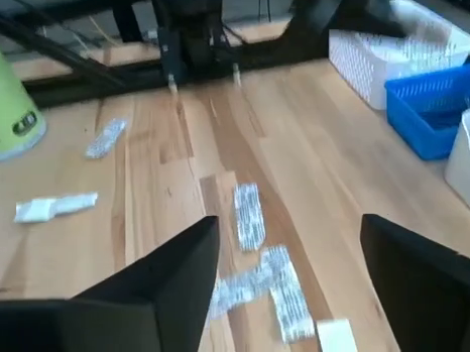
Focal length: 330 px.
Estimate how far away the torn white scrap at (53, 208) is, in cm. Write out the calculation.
Physical size ≈ 8.4 cm
Edges: (16, 212), (94, 204)
Apparent size = √((94 - 16)² + (212 - 204)²) = 78 px
Depth = focal length · physical size / apparent size = 330 · 8.4 / 78 = 35.5 cm
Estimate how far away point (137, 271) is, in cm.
6.7
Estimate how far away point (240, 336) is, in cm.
27.6
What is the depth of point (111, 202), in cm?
38.1
